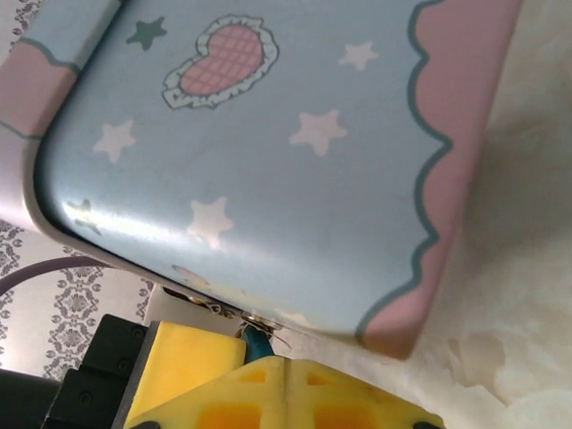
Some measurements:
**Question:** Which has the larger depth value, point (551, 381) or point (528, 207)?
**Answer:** Point (528, 207).

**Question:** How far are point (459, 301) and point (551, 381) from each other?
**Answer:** 61 mm.

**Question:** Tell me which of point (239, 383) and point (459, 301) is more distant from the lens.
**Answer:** Point (459, 301).

